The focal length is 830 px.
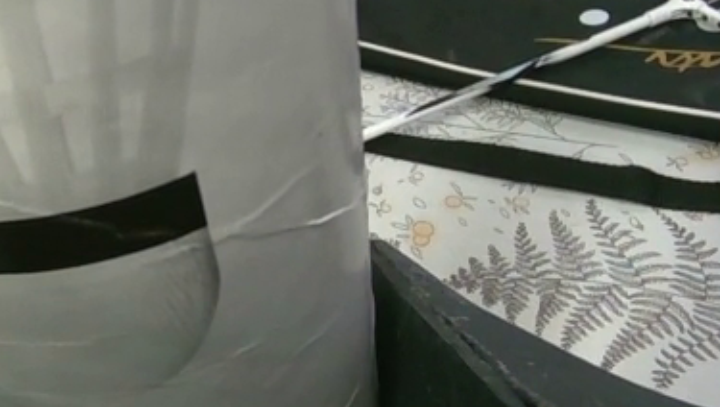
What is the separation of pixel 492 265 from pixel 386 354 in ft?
1.042

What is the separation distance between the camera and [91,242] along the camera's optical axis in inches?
2.69

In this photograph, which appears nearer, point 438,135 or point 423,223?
point 423,223

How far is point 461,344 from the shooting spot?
0.325 feet

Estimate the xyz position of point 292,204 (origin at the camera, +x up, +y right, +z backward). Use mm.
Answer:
(0, -6, -78)

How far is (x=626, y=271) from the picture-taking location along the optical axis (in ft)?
1.404

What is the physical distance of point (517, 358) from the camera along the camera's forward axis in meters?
0.096

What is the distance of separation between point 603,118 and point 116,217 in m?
0.450

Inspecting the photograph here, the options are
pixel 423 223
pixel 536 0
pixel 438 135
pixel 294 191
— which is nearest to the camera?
pixel 294 191

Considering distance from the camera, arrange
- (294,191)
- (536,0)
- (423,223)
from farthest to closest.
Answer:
(536,0) → (423,223) → (294,191)

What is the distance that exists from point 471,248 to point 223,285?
37.4 cm

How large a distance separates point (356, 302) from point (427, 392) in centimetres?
2.0

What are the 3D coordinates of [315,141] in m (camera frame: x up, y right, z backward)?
(0.006, -0.004, -0.076)

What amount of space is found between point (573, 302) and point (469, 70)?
162mm

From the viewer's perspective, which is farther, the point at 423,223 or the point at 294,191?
the point at 423,223

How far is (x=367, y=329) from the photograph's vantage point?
0.342ft

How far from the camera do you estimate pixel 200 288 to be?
0.248 feet

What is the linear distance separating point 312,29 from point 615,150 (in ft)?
1.410

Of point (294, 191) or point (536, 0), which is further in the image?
point (536, 0)

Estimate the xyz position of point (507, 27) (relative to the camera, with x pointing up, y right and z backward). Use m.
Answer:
(0.109, 0.088, -0.536)

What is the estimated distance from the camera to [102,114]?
0.062 meters

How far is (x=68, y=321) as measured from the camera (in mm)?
73

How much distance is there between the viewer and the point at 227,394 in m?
0.085
